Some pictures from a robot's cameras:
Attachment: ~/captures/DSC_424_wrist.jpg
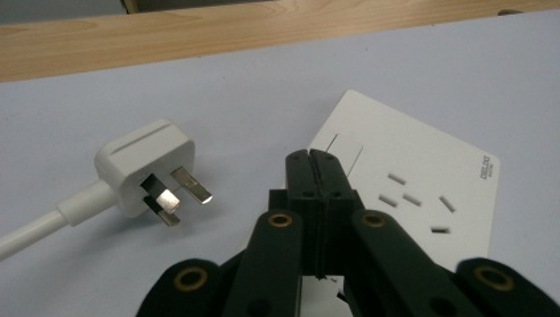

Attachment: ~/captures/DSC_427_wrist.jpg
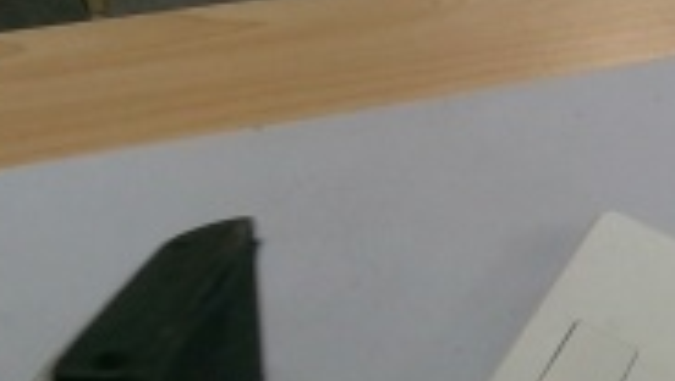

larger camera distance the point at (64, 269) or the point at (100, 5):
the point at (100, 5)
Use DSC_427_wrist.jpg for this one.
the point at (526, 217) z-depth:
212 millimeters
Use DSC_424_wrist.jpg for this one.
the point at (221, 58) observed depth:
198 millimeters
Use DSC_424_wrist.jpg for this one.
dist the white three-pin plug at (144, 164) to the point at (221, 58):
116 millimeters
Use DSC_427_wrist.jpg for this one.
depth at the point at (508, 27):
307 millimeters
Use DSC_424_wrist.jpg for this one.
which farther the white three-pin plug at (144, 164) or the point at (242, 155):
the point at (242, 155)
